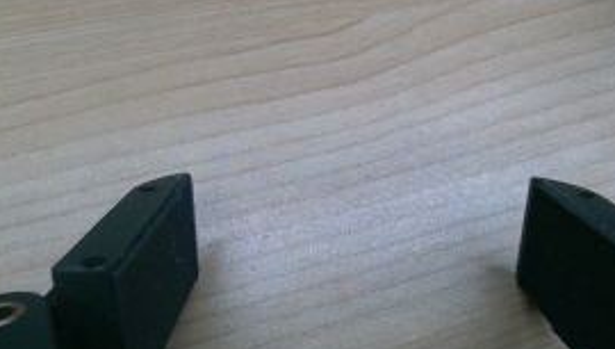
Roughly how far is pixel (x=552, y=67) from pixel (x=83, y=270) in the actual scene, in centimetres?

13.0 centimetres

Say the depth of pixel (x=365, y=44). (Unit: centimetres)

14.1 centimetres

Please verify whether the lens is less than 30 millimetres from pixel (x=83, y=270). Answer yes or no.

No

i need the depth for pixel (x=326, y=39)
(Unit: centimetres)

14.2 centimetres

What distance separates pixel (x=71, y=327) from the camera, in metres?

0.063 metres

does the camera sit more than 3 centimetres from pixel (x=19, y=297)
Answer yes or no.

Yes

